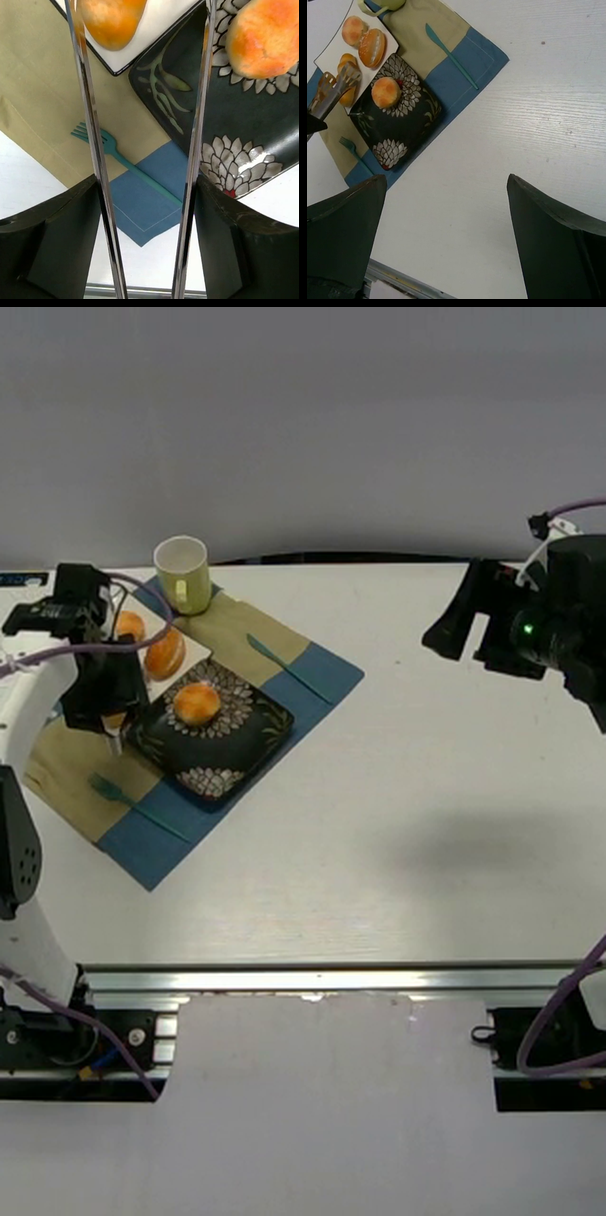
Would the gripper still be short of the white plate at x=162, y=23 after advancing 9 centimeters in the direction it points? Yes.
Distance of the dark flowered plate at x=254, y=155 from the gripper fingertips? 17 centimeters.
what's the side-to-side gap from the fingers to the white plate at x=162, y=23 1 centimeter right.
